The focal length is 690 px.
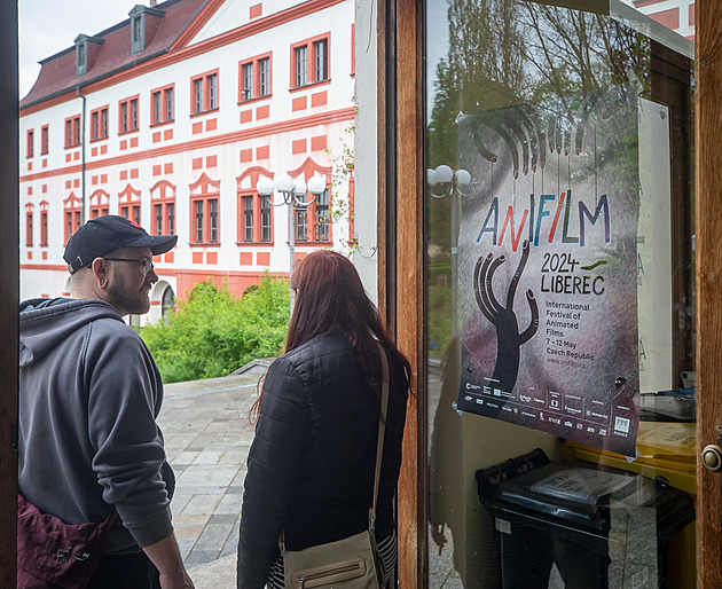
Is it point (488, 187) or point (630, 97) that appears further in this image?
point (488, 187)

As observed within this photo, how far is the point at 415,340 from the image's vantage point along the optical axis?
203cm

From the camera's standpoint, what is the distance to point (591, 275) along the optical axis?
5.35ft

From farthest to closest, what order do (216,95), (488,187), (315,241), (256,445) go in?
1. (216,95)
2. (315,241)
3. (488,187)
4. (256,445)

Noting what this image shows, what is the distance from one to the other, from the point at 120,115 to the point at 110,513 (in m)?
19.6

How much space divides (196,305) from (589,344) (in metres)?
12.0

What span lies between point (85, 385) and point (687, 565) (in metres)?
1.30

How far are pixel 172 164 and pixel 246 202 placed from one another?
2762mm

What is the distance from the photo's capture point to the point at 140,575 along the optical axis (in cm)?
154

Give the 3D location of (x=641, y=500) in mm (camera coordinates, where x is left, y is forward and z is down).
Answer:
(-634, 1569, 465)

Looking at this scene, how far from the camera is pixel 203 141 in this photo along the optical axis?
18.4 m

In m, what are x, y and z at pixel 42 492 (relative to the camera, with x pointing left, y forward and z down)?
(0.68, 1.47, 0.42)

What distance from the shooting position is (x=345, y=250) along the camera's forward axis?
12.9 meters

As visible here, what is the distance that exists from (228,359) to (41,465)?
33.1 ft

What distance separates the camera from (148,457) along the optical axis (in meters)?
1.45

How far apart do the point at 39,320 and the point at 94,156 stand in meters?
19.6

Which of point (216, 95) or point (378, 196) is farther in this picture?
point (216, 95)

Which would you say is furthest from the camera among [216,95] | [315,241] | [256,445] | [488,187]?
[216,95]

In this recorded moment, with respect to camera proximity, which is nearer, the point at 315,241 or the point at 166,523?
the point at 166,523

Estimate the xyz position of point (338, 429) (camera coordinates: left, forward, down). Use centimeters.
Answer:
(5, 149, 29)

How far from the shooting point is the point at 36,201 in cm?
988

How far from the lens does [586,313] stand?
5.39ft

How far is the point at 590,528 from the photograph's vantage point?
5.41ft
